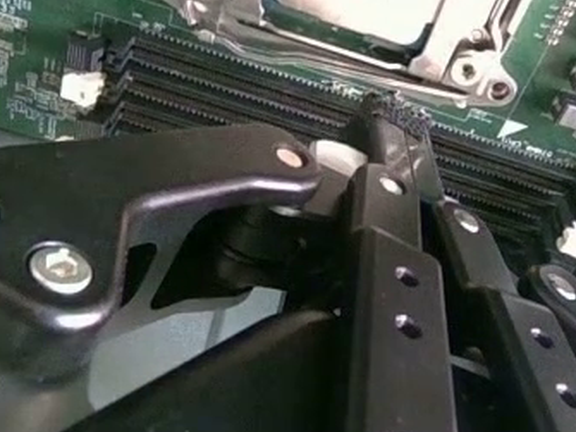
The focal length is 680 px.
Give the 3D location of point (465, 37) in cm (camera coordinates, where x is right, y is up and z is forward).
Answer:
(4.5, 4.6, 16.9)

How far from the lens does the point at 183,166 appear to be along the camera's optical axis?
0.323 feet

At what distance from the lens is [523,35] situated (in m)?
0.171

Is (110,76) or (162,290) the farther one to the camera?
(110,76)

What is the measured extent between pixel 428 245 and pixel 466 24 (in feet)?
0.234

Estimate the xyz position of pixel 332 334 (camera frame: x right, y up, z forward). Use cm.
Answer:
(0.6, -1.5, 8.7)

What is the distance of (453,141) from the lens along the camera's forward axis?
0.190 meters

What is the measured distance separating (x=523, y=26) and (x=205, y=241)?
10.9 centimetres

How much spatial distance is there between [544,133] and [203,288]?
123mm

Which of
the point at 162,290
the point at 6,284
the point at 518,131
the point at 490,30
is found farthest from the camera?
the point at 518,131

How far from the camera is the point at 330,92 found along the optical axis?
0.187 meters

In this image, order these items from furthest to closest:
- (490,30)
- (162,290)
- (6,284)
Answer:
(490,30), (162,290), (6,284)

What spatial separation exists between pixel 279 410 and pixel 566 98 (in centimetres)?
13.8

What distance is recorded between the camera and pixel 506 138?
192mm

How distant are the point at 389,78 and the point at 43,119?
0.104 metres

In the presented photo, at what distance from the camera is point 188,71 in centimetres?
18.7

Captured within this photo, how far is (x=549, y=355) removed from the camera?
0.293 ft

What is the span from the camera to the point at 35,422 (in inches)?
2.71

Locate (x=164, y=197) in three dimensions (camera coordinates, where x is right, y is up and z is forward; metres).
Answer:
(-0.016, 0.003, 0.091)

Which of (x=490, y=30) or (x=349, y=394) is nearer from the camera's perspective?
(x=349, y=394)

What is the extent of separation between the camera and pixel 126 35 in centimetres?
18.2

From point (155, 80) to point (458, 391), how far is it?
13.2cm
